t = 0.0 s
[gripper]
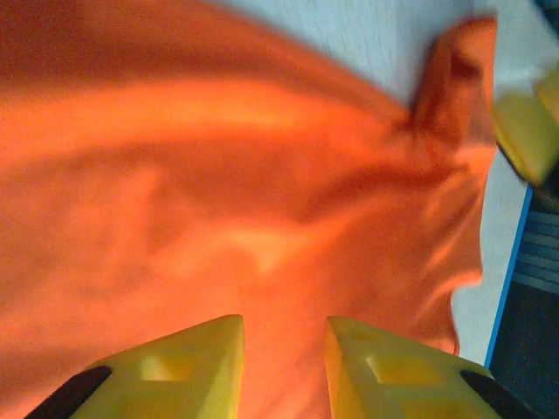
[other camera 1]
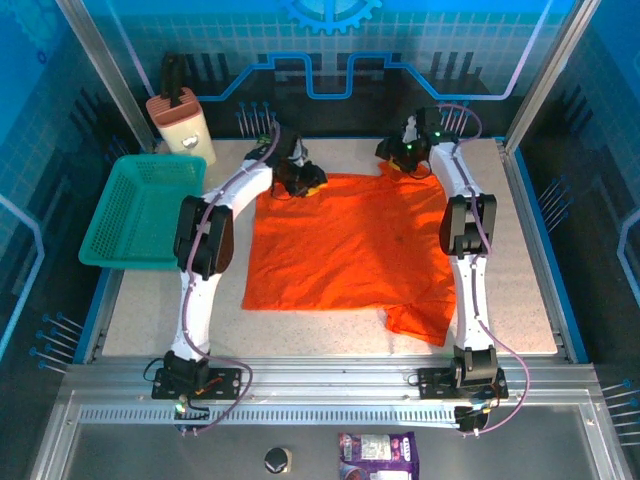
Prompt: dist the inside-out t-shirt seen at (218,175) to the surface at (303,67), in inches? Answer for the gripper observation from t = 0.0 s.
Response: Around 3.0 inches.

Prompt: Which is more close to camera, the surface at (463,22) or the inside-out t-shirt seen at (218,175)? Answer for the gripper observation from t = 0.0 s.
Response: The inside-out t-shirt seen at (218,175).

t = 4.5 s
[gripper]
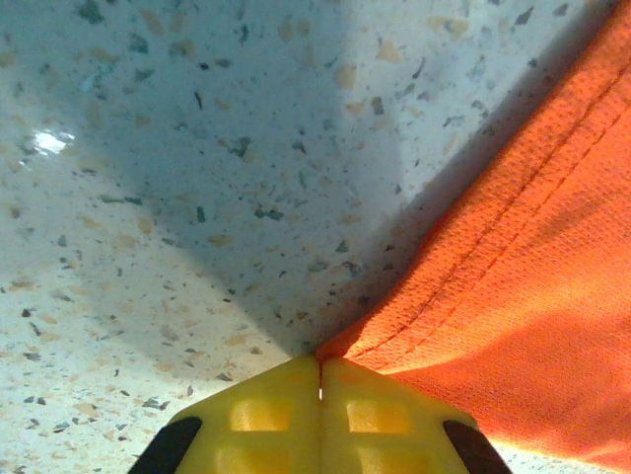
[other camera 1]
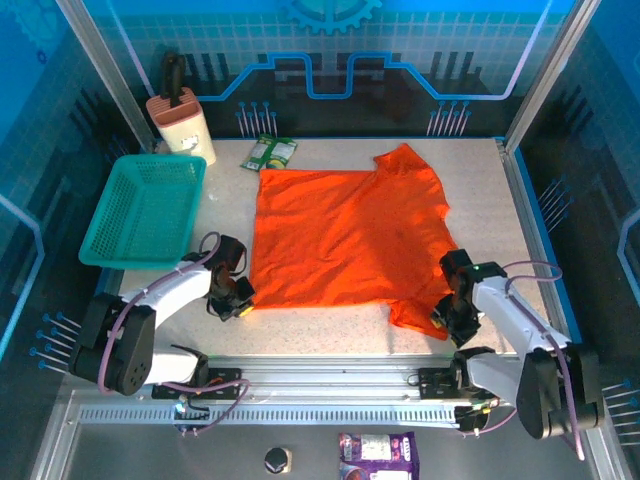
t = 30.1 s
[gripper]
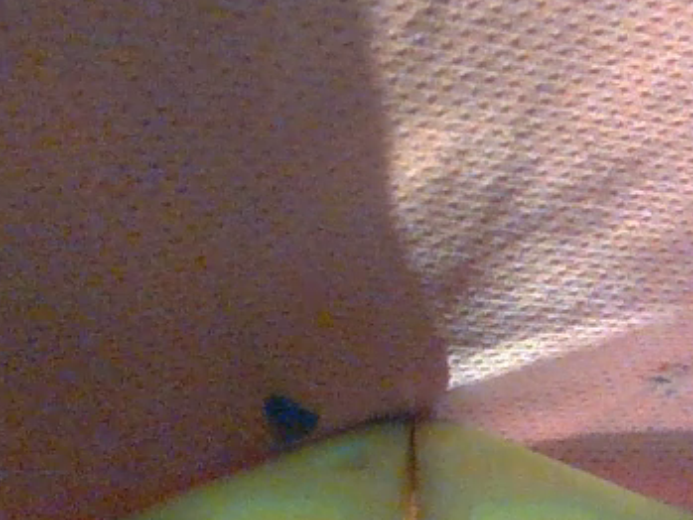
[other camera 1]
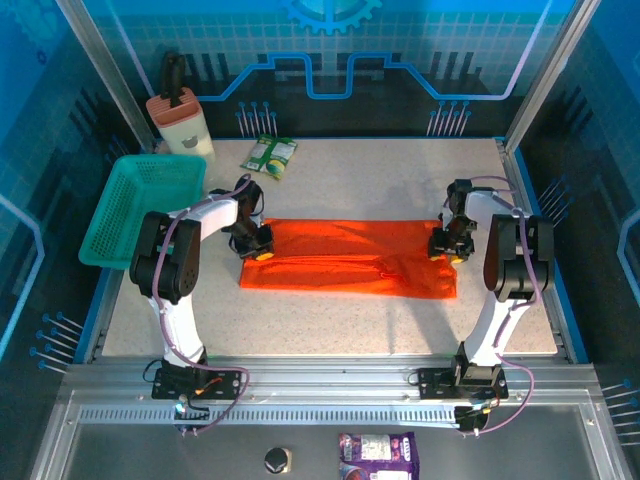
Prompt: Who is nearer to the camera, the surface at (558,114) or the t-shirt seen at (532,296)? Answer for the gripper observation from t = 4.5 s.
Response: The surface at (558,114).

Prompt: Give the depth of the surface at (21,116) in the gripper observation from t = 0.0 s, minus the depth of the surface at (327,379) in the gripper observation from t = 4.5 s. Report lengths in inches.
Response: 1.3 inches.

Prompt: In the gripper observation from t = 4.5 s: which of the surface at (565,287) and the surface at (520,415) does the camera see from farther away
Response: The surface at (520,415).

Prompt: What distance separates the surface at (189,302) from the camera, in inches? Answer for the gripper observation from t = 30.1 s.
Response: Around 3.4 inches.

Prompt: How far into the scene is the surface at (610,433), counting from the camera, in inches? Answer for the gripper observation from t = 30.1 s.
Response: Around 4.4 inches.

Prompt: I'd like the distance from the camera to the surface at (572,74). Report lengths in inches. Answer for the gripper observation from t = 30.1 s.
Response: Around 3.0 inches.

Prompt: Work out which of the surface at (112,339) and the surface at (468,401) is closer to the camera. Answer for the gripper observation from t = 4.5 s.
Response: The surface at (112,339).

